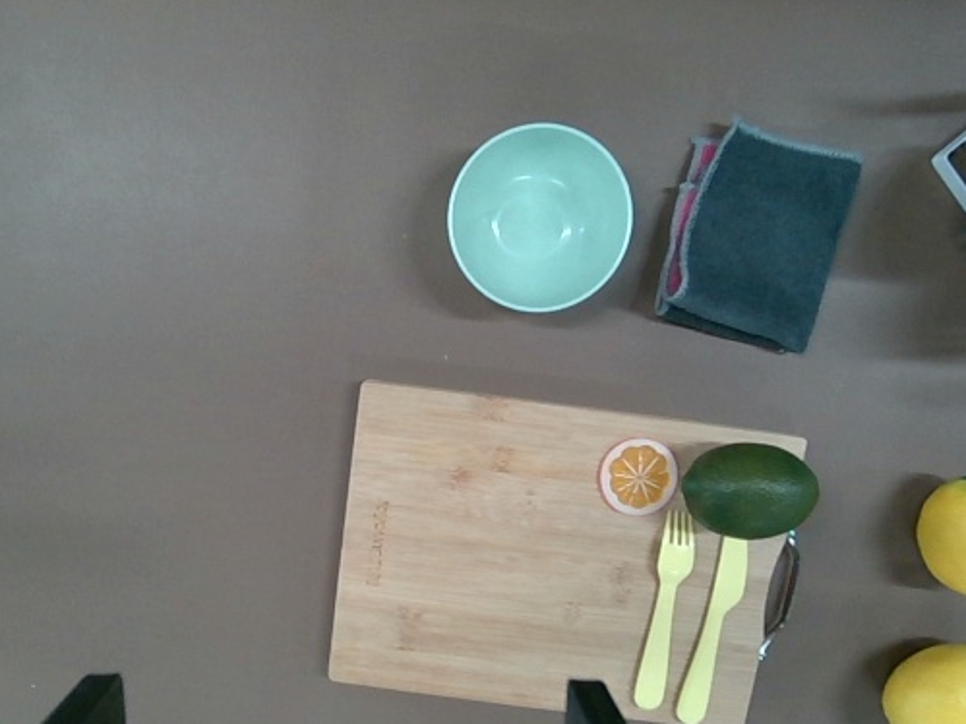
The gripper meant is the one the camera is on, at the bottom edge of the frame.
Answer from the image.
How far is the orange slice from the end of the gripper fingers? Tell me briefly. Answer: Estimated at 43 cm.
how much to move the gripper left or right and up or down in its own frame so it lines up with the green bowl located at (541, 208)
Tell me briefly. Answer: Move 11 cm right and 17 cm up.
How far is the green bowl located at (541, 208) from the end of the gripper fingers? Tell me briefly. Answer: Estimated at 43 cm.
